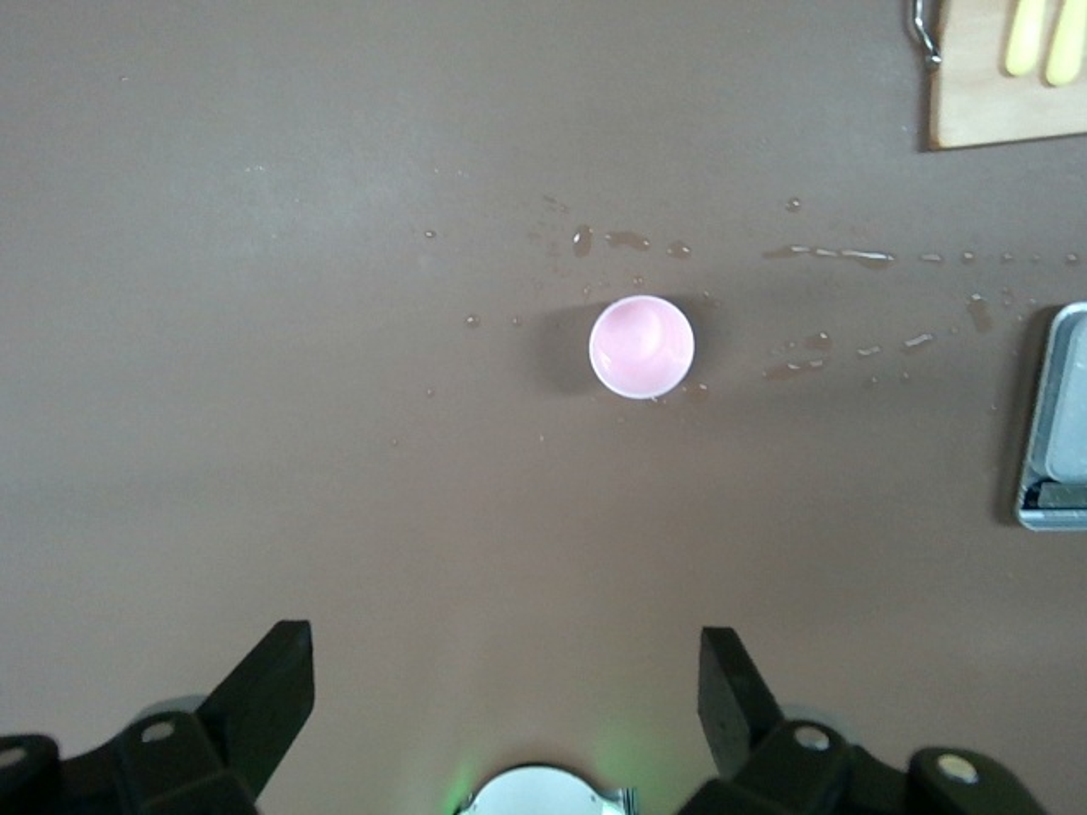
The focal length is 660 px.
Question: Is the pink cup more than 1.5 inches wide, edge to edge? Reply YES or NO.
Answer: YES

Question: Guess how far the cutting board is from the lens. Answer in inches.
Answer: 20

